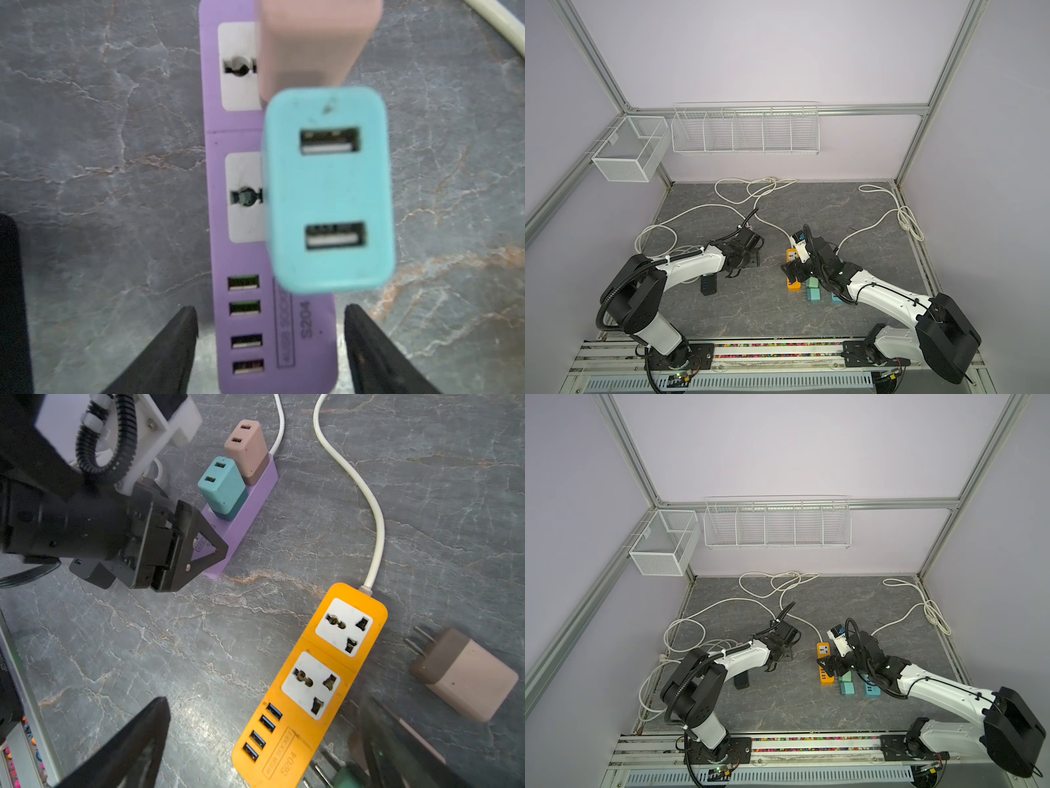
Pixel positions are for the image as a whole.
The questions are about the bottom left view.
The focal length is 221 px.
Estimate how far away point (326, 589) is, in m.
0.224
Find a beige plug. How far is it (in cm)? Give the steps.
Pixel: (466, 677)
Edges: (437, 694), (476, 642)
Apparent size = sqrt((476 - 437)^2 + (694 - 642)^2) = 65 px
Actual size ≈ 4.4 cm
Depth = focal length * actual size / apparent size = 221 * 4.4 / 65 = 15.0 cm
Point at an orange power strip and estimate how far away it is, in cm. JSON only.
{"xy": [316, 677], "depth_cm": 16.9}
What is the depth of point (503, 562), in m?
0.192
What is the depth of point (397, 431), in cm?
27.2
